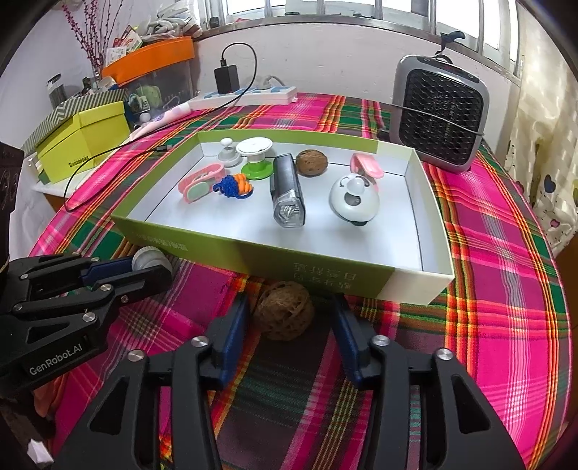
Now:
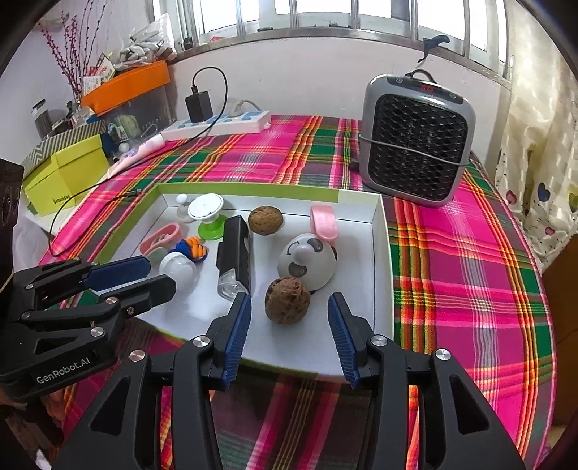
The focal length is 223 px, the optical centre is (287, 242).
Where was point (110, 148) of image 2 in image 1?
[130, 118]
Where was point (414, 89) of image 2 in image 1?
[439, 67]
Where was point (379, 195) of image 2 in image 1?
[413, 149]
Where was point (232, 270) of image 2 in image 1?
[291, 191]
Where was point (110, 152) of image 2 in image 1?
[130, 121]
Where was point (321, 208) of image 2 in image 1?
[363, 155]
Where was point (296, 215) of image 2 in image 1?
[336, 164]
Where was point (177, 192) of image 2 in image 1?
[220, 138]
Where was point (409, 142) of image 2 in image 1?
[435, 111]
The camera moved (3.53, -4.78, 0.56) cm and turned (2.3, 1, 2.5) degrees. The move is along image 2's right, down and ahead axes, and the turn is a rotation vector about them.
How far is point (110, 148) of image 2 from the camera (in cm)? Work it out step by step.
Match in image 1: (130, 118)
Lens distortion: too large to triangulate
Estimated depth: about 44.6 cm
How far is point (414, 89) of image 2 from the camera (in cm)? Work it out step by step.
Match in image 1: (439, 67)
Lens distortion: too large to triangulate
Estimated depth: about 13.7 cm
